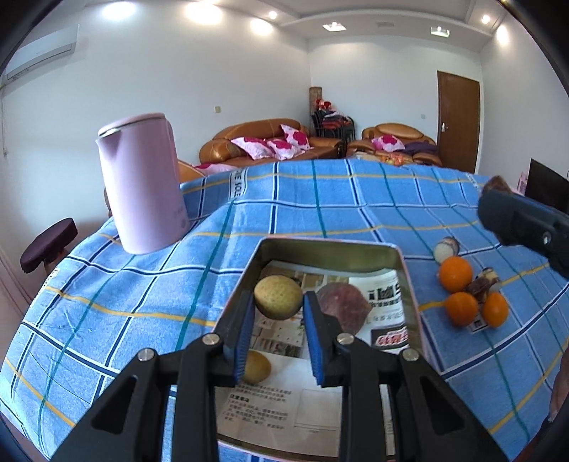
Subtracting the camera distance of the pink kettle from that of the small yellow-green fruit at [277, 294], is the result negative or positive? Negative.
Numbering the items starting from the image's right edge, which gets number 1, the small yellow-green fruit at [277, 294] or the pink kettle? The small yellow-green fruit.
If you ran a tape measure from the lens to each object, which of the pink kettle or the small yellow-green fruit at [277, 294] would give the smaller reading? The small yellow-green fruit.
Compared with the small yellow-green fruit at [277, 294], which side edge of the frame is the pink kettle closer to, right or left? Left.
